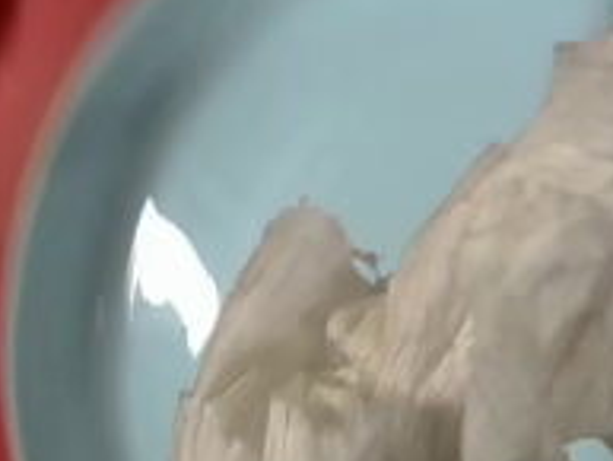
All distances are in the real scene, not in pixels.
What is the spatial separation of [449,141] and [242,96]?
4.0 centimetres

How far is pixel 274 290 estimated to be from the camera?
0.102 metres

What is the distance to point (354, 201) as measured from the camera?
0.619 feet

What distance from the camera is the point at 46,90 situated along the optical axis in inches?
8.17

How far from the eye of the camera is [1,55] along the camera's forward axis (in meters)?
0.210

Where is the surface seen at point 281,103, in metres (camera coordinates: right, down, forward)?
(-0.005, -0.024, 0.192)

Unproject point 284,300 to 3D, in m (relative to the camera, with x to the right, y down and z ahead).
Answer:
(-0.002, 0.007, 0.101)

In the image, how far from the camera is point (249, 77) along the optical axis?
193mm

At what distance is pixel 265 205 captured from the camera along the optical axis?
0.192m

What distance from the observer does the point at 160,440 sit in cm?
19.5

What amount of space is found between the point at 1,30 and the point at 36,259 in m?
0.053

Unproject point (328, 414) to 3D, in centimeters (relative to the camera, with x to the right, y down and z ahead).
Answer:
(0.2, 1.6, 8.9)

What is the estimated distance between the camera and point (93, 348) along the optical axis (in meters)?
0.196

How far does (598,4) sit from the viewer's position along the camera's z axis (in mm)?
179
